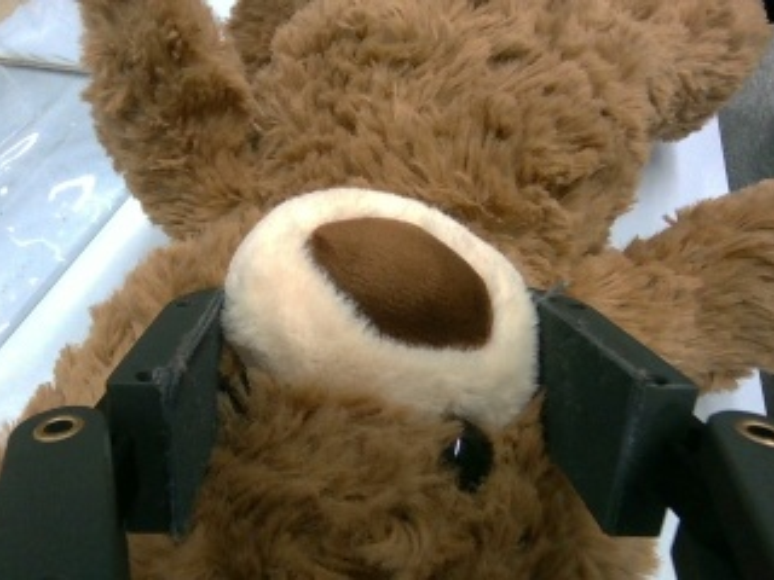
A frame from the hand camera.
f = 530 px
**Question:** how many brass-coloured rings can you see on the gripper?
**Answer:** There are two, one on each side.

**Question:** Do you know how wide the cream muzzle @ (383, 291) is? [cm] Say it as you would aloud.
**Answer:** six centimetres

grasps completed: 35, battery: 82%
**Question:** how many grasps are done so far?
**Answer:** 35 grasps have been completed.

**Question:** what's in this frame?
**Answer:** A brown plush bear lies on a white surface with its cream muzzle between two black gripper jaws, and some clear plastic is off to the left.

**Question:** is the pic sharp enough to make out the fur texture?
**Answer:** Yes, it's a bit soft but the fur tufts are clearly visible.

